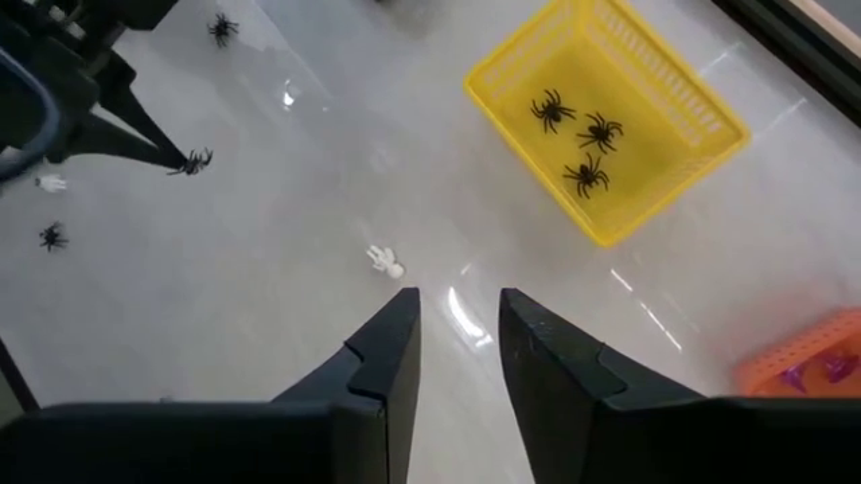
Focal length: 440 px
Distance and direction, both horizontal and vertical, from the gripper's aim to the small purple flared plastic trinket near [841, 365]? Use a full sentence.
The sideways and vertical offset from the gripper's axis to the small purple flared plastic trinket near [841, 365] is 26.3 cm to the right and 12.3 cm down.
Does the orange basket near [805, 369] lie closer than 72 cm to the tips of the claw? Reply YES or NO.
YES
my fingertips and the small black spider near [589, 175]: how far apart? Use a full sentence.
Right now, the small black spider near [589, 175] is 25.5 cm from the gripper tips.
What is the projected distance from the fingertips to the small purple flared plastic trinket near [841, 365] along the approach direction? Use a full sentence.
To be level with the small purple flared plastic trinket near [841, 365], the gripper must still advance 14.4 cm.
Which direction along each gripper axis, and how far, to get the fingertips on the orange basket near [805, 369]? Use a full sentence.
In the end effector's own frame, reaching the orange basket near [805, 369] takes a move of 24.3 cm to the right, 12.8 cm down and 14.7 cm forward.
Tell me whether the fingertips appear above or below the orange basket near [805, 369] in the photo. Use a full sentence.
In the photo, the fingertips are above the orange basket near [805, 369].
